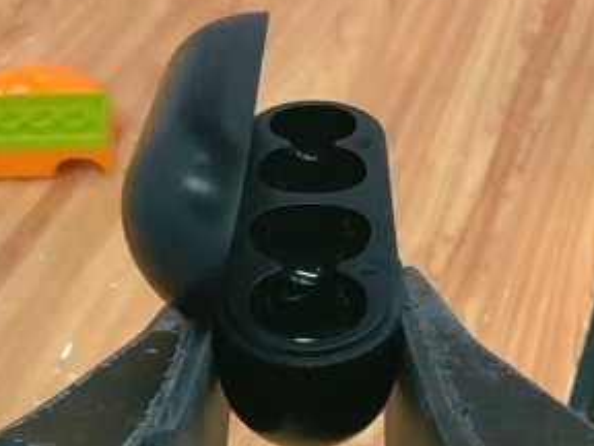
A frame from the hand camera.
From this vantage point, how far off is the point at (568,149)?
about 47.0 centimetres

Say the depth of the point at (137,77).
about 50.9 centimetres

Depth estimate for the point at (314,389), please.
about 10.5 centimetres

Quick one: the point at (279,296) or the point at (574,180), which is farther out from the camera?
the point at (574,180)

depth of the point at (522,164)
about 46.4 centimetres

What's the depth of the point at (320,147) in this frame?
about 14.0 centimetres

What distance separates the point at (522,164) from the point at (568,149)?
about 2.8 centimetres

